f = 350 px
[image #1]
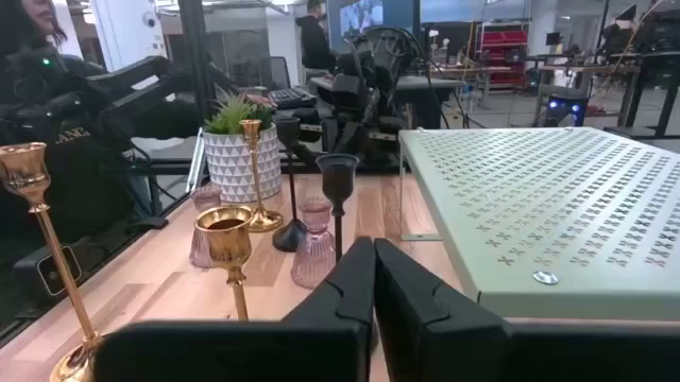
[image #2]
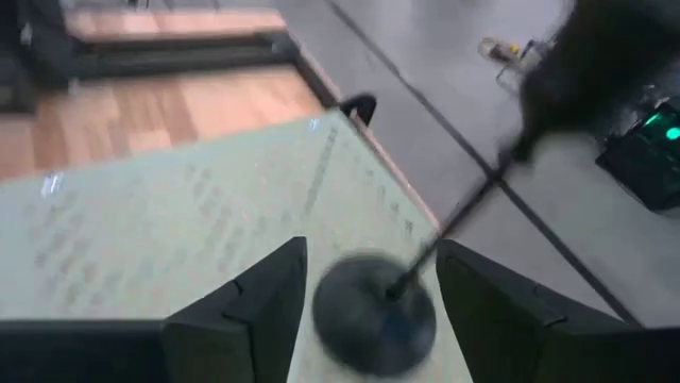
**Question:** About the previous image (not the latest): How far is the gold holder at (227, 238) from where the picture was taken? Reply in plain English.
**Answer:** Somewhere near 7.6 inches.

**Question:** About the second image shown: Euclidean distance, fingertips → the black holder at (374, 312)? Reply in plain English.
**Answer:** Distance is 3.1 inches.

